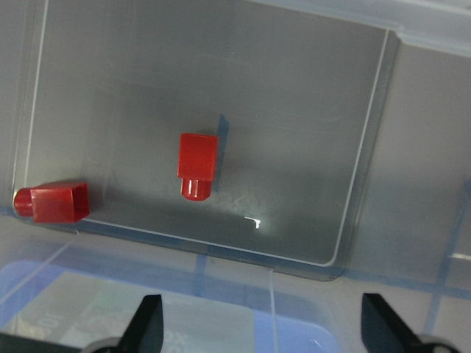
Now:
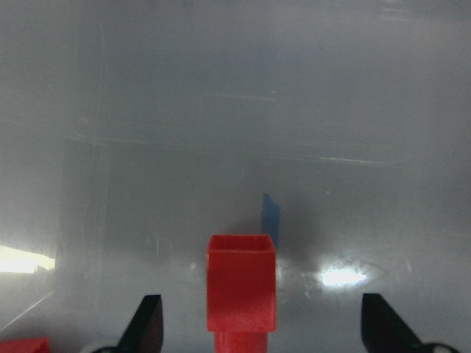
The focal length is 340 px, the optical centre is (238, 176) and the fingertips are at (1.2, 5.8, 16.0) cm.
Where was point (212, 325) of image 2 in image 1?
[181, 174]
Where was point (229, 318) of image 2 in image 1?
[190, 171]
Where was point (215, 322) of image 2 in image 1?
[183, 172]
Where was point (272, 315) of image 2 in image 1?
[213, 172]
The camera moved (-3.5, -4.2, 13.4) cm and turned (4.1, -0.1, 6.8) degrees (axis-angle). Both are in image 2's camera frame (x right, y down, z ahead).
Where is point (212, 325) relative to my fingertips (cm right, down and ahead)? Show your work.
In image 1: (181, 174)
Lens distortion: small
With the camera's turn undone = (181, 174) rotated by (-4.1, 0.1, -6.8) degrees = (183, 205)
Parallax in y = 205 - 325 = -120 px
Pixels from centre = 205 - 176 = 29 px
Depth = (focal length * move down - pixels from centre * move ahead) / parallax = (340 * (-4.2) - 29 * 13.4) / (-120) = (-1428 - 388.6) / (-120) = -1816.6 / (-120) = 15.1 cm
Right of the camera = (x - centre x) * depth / focal length = (212 - 238) * 15.1 / 340 = -1.2 cm
Down from the camera = (y - centre y) * depth / focal length = (325 - 176) * 15.1 / 340 = 6.6 cm
Offset = (right, down, depth) - fingertips = (-1.2, 6.6, 15.1) - (1.2, 5.8, 16.0) = (-2.4, 0.8, -0.9) cm
Is that point where the fingertips would close? maybe
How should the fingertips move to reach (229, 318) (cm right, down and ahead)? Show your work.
In image 1: (190, 171)
Lens distortion: small
With the camera's turn undone = (190, 171) rotated by (-4.1, 0.1, -6.8) degrees = (192, 201)
Parallax in y = 201 - 318 = -117 px
Pixels from centre = 201 - 176 = 25 px
Depth = (focal length * move down - pixels from centre * move ahead) / parallax = (340 * (-4.2) - 25 * 13.4) / (-117) = (-1428 - 335) / (-117) = -1763 / (-117) = 15.1 cm
Right of the camera = (x - centre x) * depth / focal length = (229 - 238) * 15.1 / 340 = -0.4 cm
Down from the camera = (y - centre y) * depth / focal length = (318 - 176) * 15.1 / 340 = 6.3 cm
Offset = (right, down, depth) - fingertips = (-0.4, 6.3, 15.1) - (1.2, 5.8, 16.0) = (-1.6, 0.5, -0.9) cm
Is that point where the fingertips would close? yes
